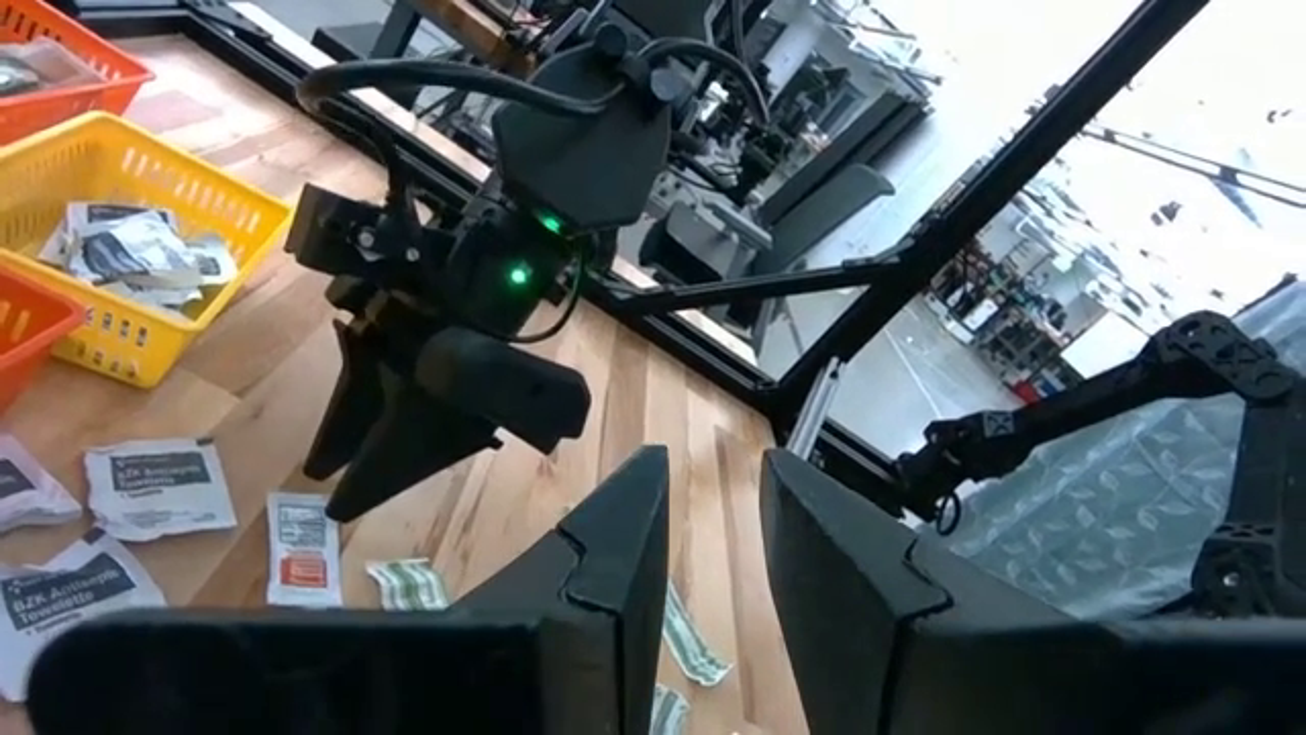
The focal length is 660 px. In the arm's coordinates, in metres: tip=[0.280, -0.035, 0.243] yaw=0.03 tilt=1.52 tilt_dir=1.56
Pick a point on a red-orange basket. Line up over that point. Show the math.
Red-orange basket: pixel (37, 315)
Going straight down, the gripper lands: below the image
Offset right in the image: about -0.202 m
Offset up in the image: about 0.169 m
Image right, in the arm's axes = (cos(yaw), sin(yaw)) = (cos(0.03), sin(0.03)) = (1.000, 0.030)
Image up, in the arm's axes = (-sin(yaw), cos(yaw)) = (-0.030, 1.000)
Move = offset right * image right + offset up * image up = -0.202 * (1.000, 0.030) + 0.169 * (-0.030, 1.000) = (-0.207, 0.163) m
New position = tip + move = (0.280, -0.035) + (-0.207, 0.163) = (0.073, 0.128) m
Length of the move = sqrt((-0.207)^2 + 0.163^2) = 0.263 m
Already lined up (within 0.02 m)? 0.263 >= 0.02, so no
